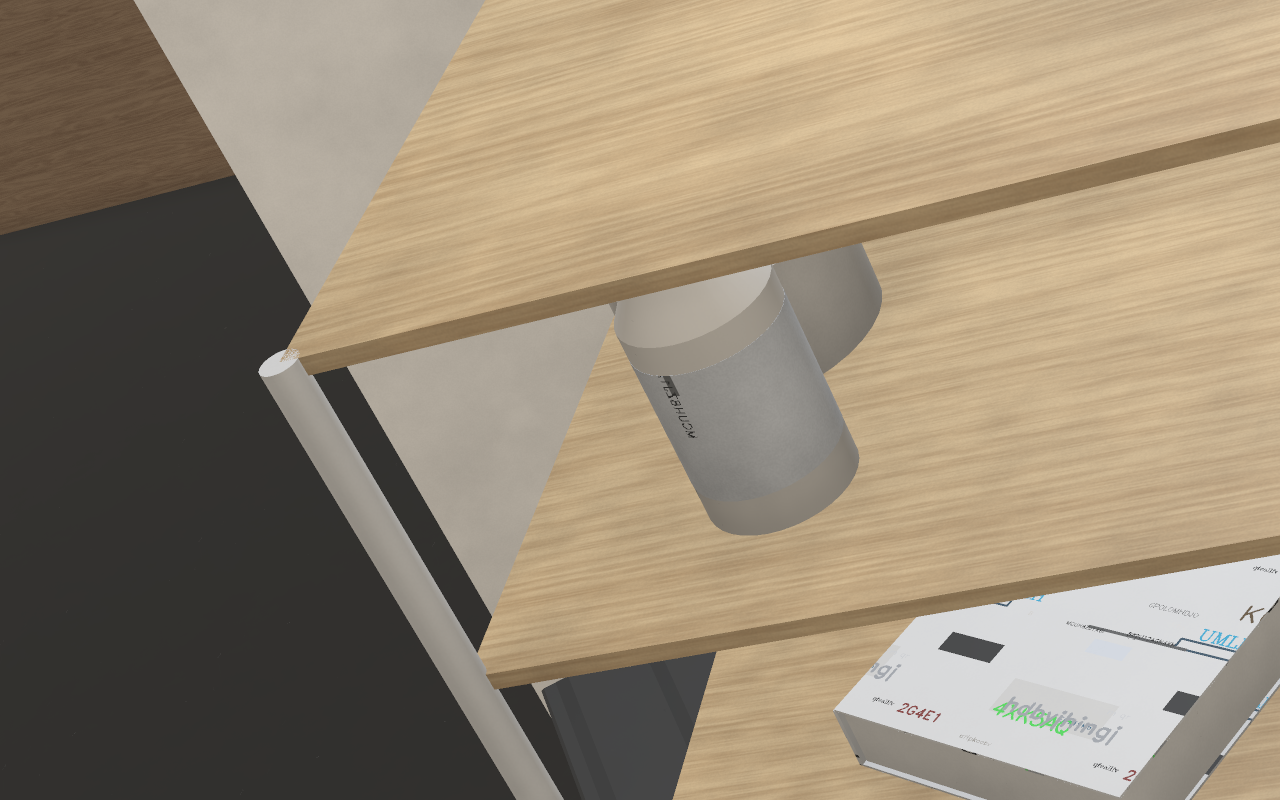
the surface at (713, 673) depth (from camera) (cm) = 100.6
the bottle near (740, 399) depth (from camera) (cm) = 79.9
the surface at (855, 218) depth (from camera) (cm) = 69.1
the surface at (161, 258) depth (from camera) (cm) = 408.2
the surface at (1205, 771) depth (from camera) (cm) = 84.7
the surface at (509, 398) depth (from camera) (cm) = 130.5
